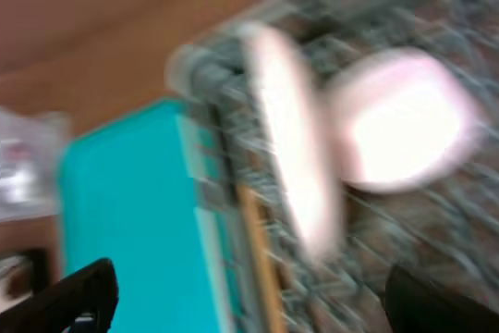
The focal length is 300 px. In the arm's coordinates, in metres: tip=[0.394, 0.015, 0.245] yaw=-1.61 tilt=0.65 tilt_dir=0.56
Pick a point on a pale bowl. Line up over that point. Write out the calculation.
Pale bowl: at (405, 120)
Where the gripper would land: (305, 241)
Error right in the picture ≈ 0.056 m
Error up in the picture ≈ 0.074 m
Picture right, in the arm's axes = (cos(yaw), sin(yaw)) = (cos(-1.61), sin(-1.61)) = (-0.039, -0.999)
Picture up, in the arm's axes = (-sin(yaw), cos(yaw)) = (0.999, -0.039)
Move = error right × picture right + error up × picture up = 0.056 × (-0.039, -0.999) + 0.074 × (0.999, -0.039) = (0.072, -0.059) m
New position = tip + move = (0.394, 0.015) + (0.072, -0.059) = (0.466, -0.044) m
Distance to move = √(0.072² + (-0.059)²) = 0.093 m
Lined up before moving (within 0.02 m)? 0.093 ≥ 0.02, so no
